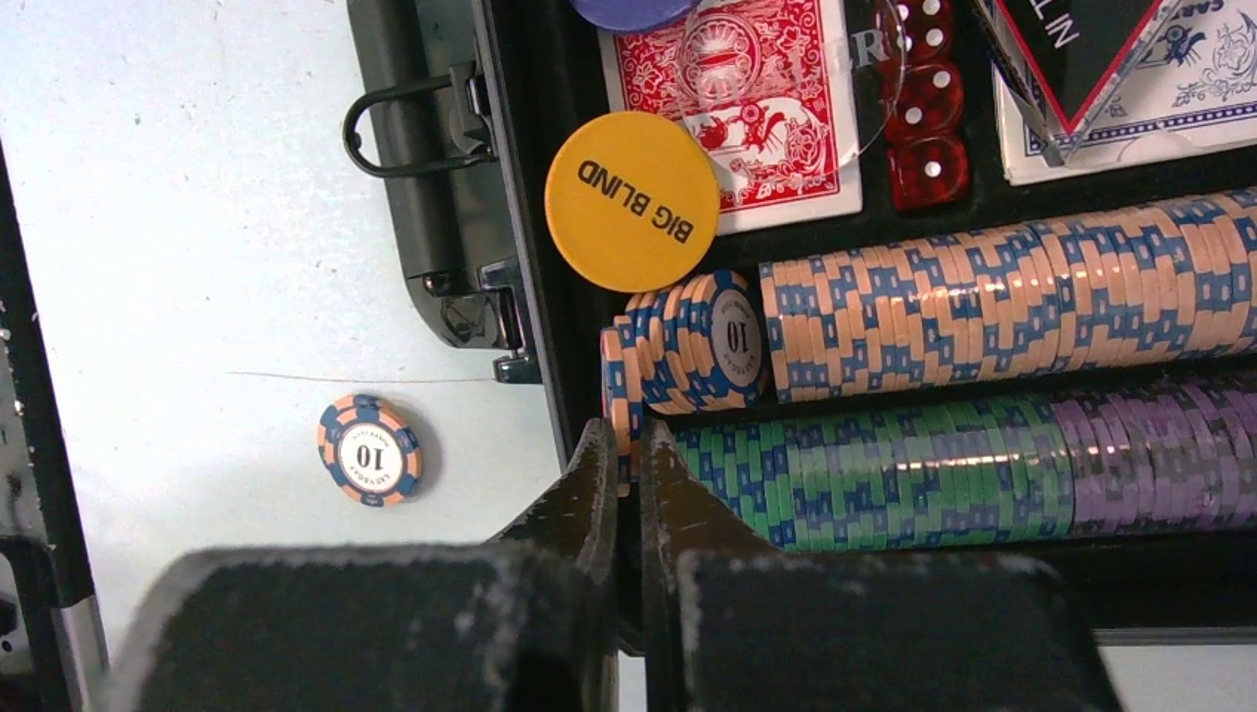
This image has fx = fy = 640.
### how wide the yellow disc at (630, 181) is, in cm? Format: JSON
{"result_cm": 4.7}

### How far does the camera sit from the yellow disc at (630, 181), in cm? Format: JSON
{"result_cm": 17.0}

